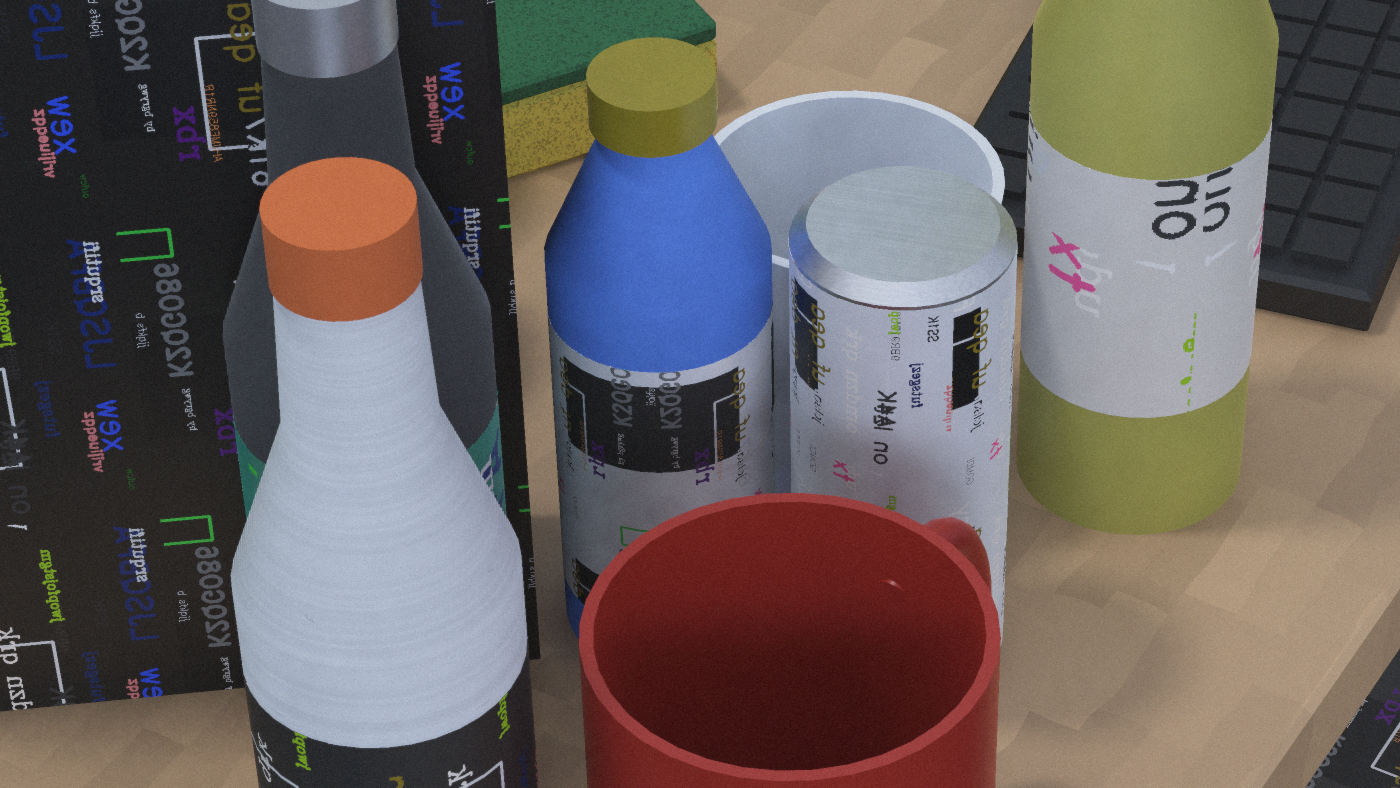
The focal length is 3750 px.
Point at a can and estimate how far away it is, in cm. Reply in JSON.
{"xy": [905, 349], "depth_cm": 85.7}
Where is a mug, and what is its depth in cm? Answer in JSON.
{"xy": [793, 651], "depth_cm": 85.4}
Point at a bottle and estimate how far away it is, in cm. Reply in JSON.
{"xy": [372, 522], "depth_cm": 74.0}
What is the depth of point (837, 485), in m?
0.89
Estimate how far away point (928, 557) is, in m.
0.82
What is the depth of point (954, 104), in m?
1.14
